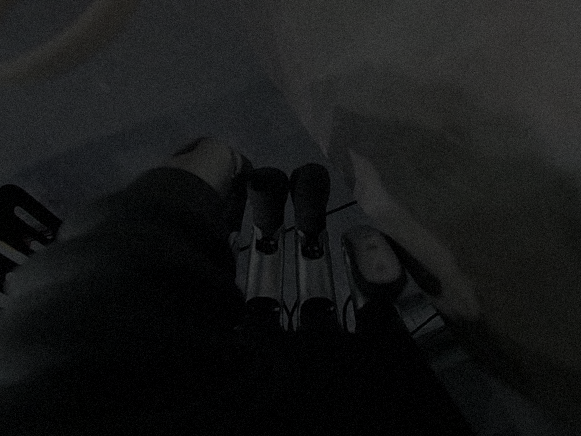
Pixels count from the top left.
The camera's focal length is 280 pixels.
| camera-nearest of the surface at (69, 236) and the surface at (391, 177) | surface at (69, 236) |
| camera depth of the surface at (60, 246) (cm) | 5.6 |
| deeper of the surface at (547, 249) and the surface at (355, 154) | surface at (355, 154) |
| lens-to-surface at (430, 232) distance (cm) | 7.3 |
